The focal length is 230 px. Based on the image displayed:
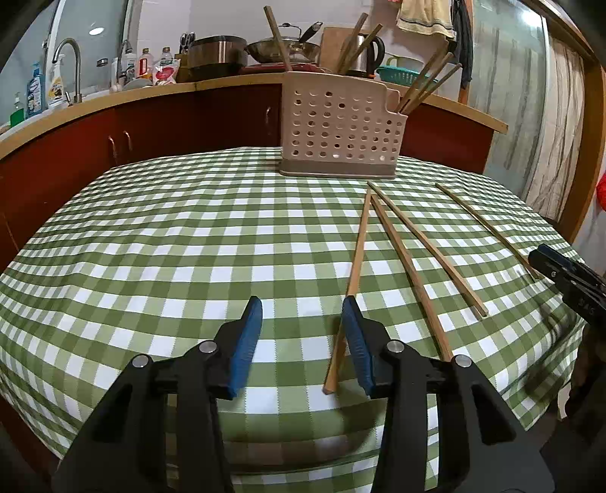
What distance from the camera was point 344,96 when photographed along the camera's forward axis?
252 millimetres

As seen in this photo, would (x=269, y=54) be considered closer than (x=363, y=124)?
No

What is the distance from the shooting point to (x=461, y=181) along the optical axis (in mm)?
391

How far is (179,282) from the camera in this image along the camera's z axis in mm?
144

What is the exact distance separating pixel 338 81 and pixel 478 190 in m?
0.358

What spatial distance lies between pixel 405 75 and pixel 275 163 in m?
0.799

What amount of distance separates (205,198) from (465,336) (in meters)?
0.279

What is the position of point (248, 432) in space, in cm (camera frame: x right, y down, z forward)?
(-2.4, 8.2, 7.5)

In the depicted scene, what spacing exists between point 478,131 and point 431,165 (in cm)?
33.7

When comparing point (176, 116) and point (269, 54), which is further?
point (269, 54)

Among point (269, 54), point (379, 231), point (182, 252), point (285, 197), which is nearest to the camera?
point (182, 252)

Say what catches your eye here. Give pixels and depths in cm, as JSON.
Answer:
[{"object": "beige perforated utensil holder", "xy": [338, 127], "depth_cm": 28.0}]

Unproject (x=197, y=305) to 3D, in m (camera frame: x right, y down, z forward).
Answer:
(-0.066, 0.038, 0.131)

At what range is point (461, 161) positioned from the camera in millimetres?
608

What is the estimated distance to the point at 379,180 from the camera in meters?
0.329

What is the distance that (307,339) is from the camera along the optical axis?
120 millimetres

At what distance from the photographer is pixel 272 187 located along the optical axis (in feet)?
0.915

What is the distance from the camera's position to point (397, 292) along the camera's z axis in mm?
151
